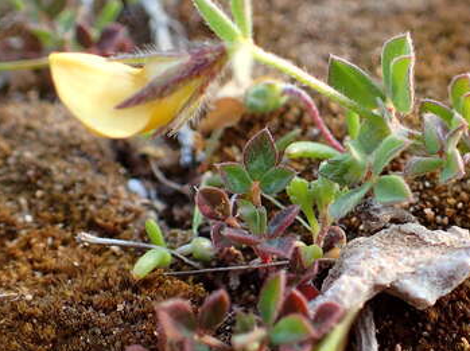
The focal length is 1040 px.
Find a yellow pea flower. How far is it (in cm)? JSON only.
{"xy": [133, 90], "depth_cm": 9.4}
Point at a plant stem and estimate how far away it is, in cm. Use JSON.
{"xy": [131, 245], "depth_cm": 10.6}
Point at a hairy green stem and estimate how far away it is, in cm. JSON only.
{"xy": [307, 80], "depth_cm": 9.6}
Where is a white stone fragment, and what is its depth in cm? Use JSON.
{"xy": [403, 265], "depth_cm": 9.5}
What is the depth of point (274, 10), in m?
0.145
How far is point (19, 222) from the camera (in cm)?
11.1
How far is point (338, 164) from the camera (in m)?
0.095
